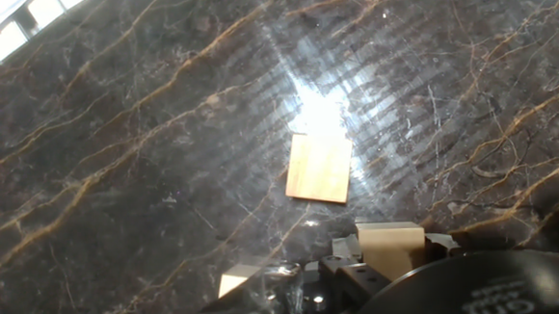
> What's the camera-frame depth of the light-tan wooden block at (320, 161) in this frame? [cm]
20.6
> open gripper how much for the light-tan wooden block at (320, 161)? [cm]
2.8
